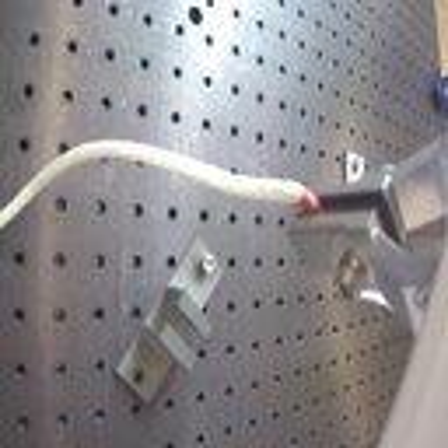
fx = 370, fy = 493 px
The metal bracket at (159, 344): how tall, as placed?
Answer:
The metal bracket at (159, 344) rises 1.1 inches from the table.
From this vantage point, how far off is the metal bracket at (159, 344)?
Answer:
From the viewpoint of this photo, the metal bracket at (159, 344) is 9.3 inches away.
